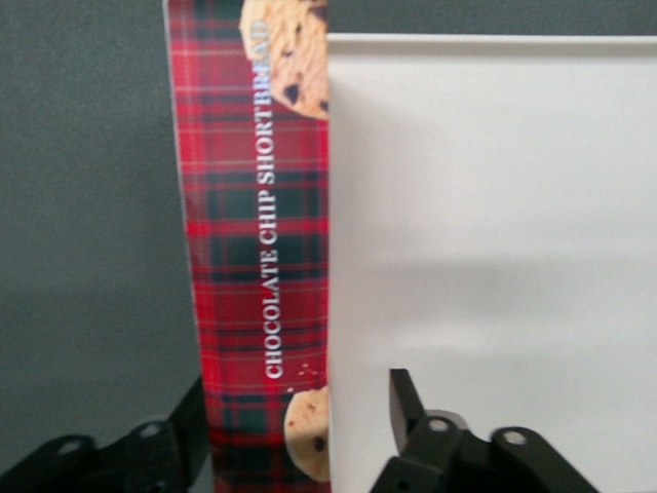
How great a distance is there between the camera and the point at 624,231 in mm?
200

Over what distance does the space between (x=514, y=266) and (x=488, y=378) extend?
0.197ft

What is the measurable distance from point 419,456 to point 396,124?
139 millimetres

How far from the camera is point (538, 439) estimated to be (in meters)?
0.101

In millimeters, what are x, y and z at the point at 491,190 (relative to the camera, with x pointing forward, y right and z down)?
(189, 76, -29)

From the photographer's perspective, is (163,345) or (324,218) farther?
(163,345)

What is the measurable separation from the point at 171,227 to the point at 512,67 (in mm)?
173

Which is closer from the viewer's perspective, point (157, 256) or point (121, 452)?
point (121, 452)

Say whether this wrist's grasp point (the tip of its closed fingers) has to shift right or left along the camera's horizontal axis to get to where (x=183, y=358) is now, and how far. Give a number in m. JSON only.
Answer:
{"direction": "left", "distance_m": 0.060}

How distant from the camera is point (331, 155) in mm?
184

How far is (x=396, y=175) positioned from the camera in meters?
0.185

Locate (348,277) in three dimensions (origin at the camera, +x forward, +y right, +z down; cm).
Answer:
(19.3, 0.8, 1.3)

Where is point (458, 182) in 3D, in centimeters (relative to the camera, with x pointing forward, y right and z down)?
(18.7, 6.0, -3.3)

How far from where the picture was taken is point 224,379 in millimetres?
105

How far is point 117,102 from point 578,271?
233mm

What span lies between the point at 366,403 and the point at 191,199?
5.92 inches

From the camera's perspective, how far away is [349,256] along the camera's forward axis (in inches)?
7.51

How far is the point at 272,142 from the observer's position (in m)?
0.094

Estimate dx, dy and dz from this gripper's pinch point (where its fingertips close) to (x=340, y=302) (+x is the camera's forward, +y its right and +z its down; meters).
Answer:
(0.031, 0.016, -0.028)

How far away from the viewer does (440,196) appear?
0.188m

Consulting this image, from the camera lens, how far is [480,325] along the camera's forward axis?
0.659 feet

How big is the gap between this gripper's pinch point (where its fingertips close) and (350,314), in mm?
45

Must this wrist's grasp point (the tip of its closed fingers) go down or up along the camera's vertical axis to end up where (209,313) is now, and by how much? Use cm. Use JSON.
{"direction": "up", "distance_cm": 3.7}

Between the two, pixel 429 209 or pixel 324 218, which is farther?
pixel 429 209

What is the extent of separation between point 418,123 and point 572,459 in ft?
0.661
